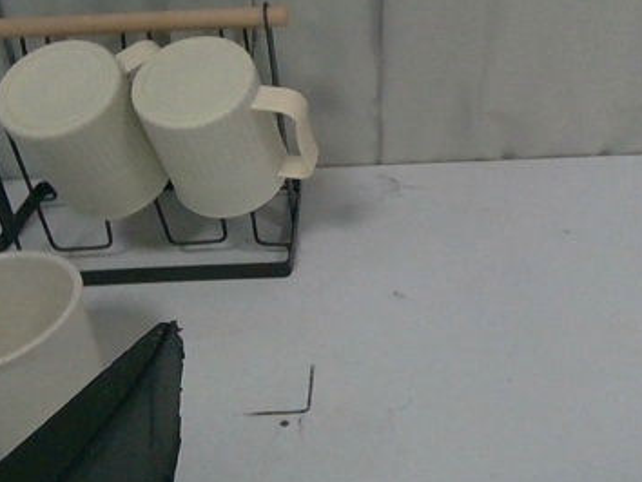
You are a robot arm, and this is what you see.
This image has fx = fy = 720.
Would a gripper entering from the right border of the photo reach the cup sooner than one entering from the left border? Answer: no
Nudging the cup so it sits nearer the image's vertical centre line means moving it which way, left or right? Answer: right
